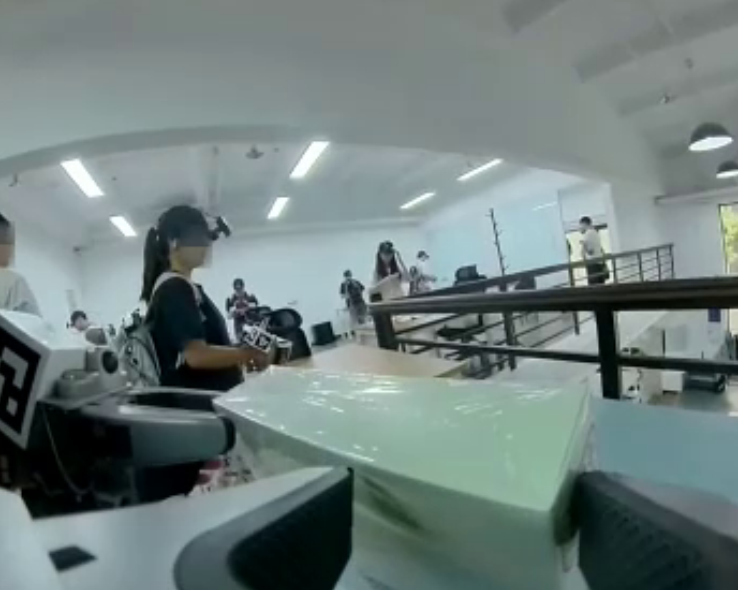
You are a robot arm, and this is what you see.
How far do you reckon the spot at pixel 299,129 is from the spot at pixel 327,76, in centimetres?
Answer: Approx. 45 cm
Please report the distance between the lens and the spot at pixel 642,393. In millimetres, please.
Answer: Approx. 4138 mm
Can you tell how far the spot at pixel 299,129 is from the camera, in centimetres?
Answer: Approx. 198 cm
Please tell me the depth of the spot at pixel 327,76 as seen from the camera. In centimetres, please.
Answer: Approx. 201 cm
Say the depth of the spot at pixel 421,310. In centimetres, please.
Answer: Approx. 169 cm
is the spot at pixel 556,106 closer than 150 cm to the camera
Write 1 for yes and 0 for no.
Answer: 0
